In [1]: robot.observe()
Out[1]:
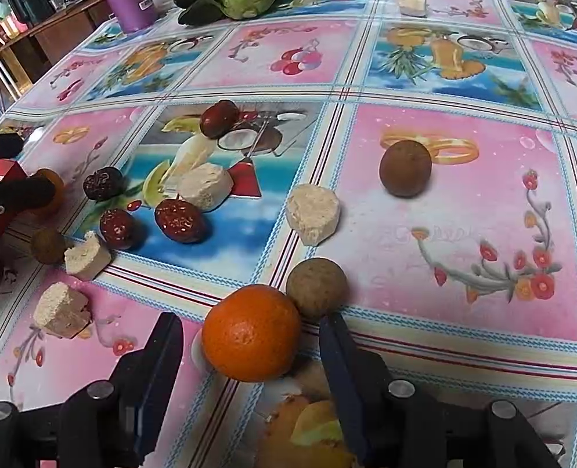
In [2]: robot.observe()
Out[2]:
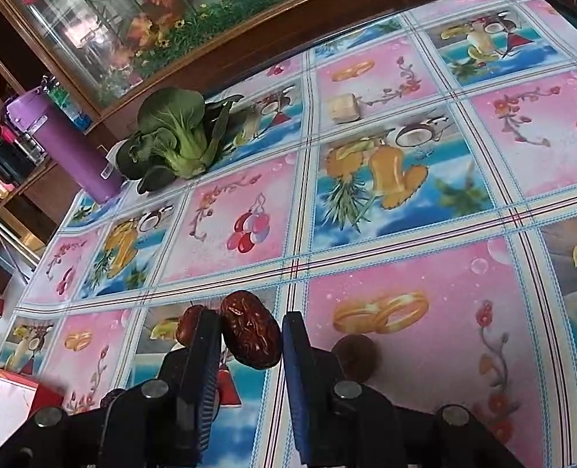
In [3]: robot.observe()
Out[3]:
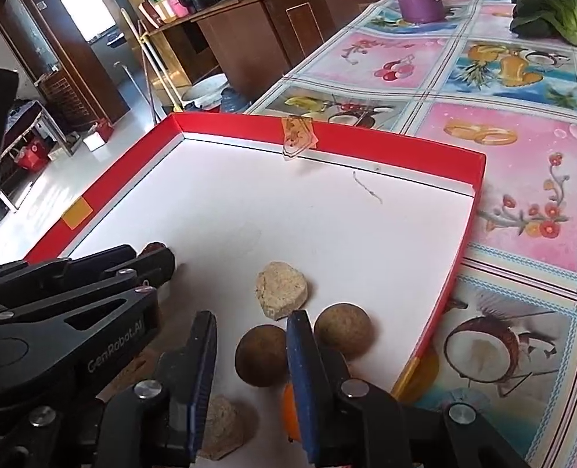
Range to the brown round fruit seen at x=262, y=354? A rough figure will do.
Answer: 0.13 m
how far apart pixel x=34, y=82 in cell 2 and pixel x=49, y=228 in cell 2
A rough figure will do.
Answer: 1.02 m
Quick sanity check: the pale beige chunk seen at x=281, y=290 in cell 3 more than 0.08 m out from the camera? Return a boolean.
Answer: True
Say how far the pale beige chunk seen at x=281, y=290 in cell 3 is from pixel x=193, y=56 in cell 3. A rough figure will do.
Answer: 2.08 m
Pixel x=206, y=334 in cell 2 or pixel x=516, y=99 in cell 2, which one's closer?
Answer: Pixel x=206, y=334 in cell 2
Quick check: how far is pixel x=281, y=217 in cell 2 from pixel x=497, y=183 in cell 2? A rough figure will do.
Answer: 0.16 m
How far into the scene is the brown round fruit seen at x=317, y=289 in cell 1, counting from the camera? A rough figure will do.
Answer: 0.12 m
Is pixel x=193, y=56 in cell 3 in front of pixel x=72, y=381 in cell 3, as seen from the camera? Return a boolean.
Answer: False
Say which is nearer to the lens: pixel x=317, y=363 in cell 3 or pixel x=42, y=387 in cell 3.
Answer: Pixel x=42, y=387 in cell 3
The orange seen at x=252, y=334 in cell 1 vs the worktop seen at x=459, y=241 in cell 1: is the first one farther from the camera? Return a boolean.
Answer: False
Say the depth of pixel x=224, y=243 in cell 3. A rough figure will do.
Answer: 0.21 m
